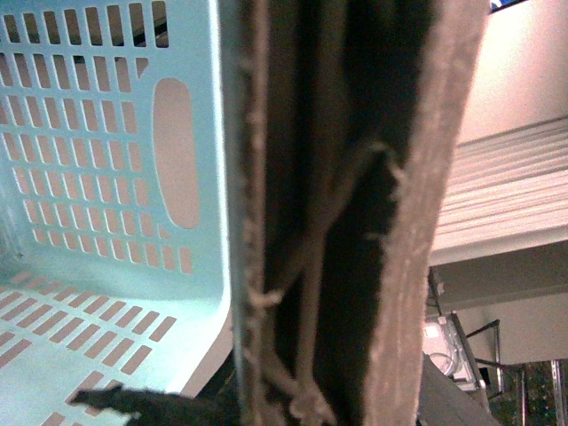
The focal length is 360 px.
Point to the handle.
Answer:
(407, 221)

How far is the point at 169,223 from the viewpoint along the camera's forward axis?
263 millimetres

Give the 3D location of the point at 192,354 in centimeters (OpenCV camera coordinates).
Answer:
(-6.1, 9.1, 23.5)

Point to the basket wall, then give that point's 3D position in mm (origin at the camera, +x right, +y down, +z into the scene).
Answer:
(115, 160), at (-121, -42, 254)

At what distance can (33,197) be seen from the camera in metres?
0.29

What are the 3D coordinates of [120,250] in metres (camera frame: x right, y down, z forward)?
(-0.131, 0.026, 0.284)

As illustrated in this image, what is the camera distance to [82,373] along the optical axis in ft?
0.74

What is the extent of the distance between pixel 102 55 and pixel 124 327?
186mm

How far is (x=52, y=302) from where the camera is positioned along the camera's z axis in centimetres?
27.5

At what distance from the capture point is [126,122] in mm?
242

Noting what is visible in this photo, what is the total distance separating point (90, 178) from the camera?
26.7 centimetres

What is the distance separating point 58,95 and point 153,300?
0.16 metres

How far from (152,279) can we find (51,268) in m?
0.10

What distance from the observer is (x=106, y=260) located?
0.29m

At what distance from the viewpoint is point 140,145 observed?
0.24m

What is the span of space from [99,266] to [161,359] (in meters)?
0.10
